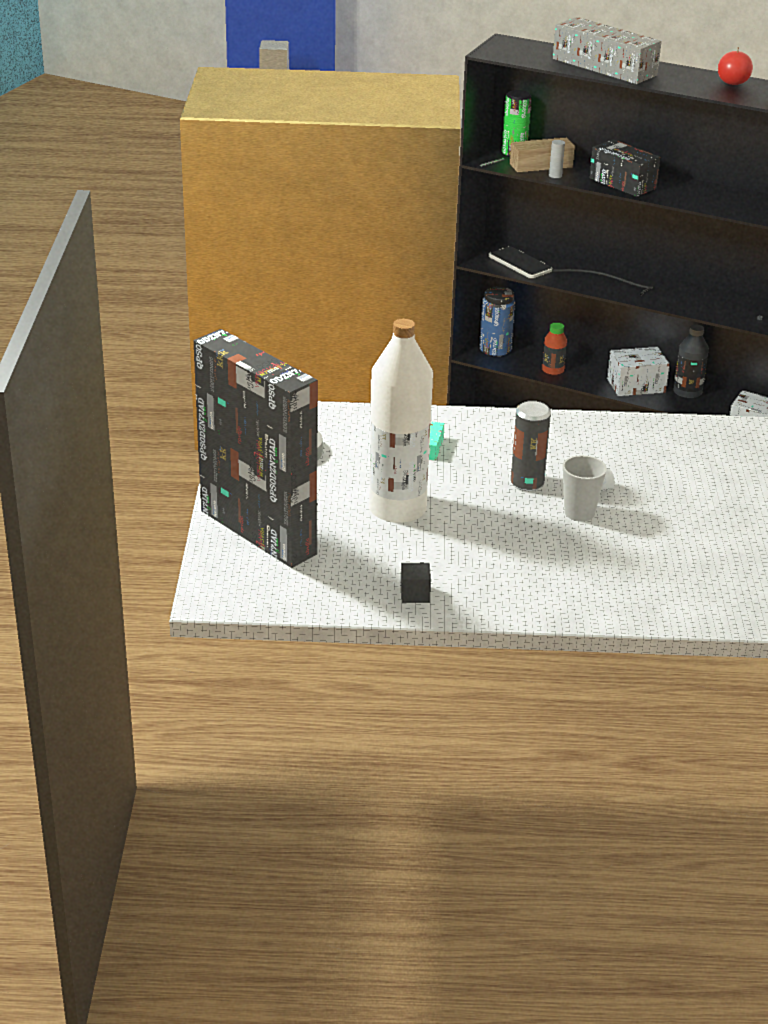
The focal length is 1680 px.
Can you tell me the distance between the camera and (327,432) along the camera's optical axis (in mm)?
2721

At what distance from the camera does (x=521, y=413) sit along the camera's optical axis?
2.524 m

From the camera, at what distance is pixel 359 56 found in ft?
19.852

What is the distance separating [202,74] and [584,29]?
112.7cm

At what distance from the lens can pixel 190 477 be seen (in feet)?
13.973

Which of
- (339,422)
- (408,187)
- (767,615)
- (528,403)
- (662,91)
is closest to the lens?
(767,615)

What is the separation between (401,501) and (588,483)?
278mm

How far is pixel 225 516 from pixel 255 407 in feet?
0.753

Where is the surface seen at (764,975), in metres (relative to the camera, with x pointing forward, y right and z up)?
(2.965, 0.673, -0.819)

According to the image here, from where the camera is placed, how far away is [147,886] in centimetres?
310.3

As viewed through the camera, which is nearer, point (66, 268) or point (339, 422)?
point (66, 268)

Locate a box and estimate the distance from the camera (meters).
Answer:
(257, 446), 2.348 meters

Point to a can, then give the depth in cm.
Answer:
(530, 445), 254.0 cm

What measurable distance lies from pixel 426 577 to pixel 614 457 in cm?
50.0

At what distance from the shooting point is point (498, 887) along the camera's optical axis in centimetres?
312.3

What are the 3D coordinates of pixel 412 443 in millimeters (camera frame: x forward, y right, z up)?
(2437, 41, 100)

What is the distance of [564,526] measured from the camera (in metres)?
2.513

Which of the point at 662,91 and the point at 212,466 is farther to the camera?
the point at 662,91

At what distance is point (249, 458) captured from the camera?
7.787 ft
